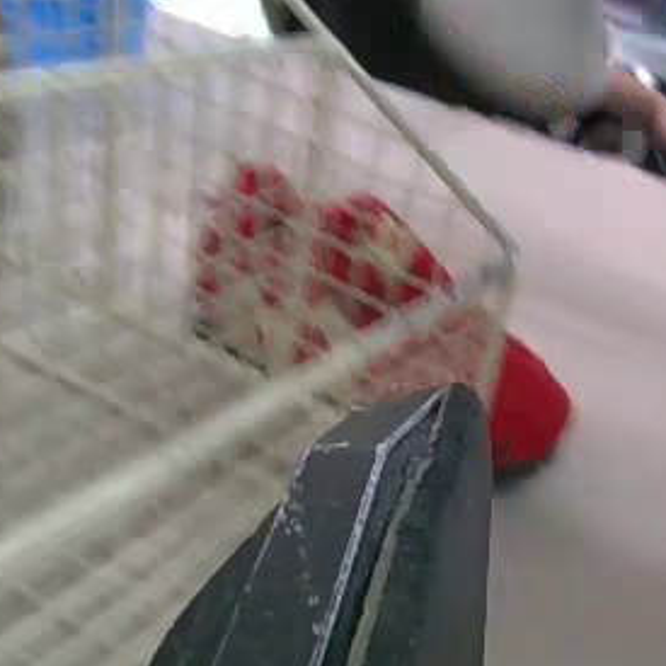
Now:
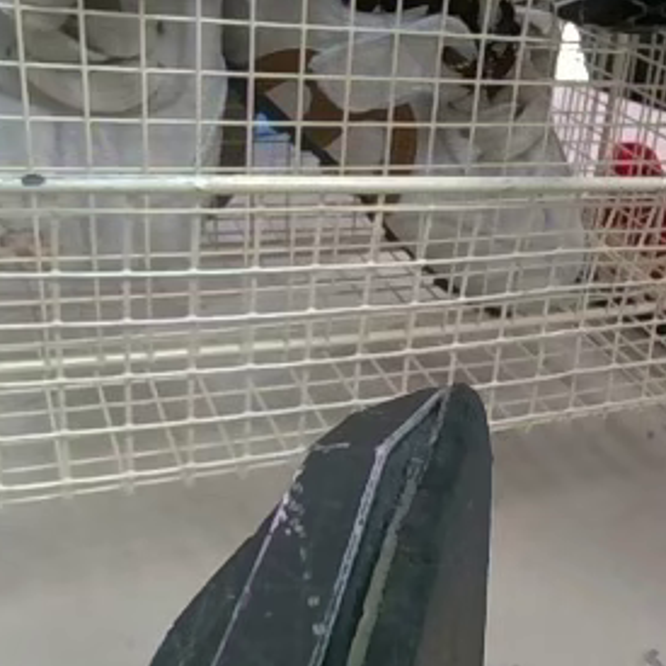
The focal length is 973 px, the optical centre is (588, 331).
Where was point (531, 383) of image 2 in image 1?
[156, 499]
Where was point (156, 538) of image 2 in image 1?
out of view
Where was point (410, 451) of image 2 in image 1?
on the gripper
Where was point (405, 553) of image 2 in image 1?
on the gripper
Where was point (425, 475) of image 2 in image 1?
on the gripper
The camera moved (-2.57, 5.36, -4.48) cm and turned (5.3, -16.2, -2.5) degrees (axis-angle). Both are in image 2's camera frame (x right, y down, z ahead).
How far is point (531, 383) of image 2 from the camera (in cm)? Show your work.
Same point in image 1: (156, 499)
Lens distortion: small
Corrected for the turn = (156, 499) rotated by (-5.3, 16.2, 2.5) degrees = (443, 564)
Shift in y = 564 - 383 = 181 px
Pixels from centre = 564 - 331 = 233 px
Depth = (focal length * move down - pixels from centre * move ahead) / shift = (973 * 5.36 - 233 * (-4.48)) / 181 = (5215.28 - (-1043.84)) / 181 = 6259.12 / 181 = 34.6 cm
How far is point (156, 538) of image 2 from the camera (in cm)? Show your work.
Same point in image 1: out of view, so can't triangulate
Depth: about 24.6 cm
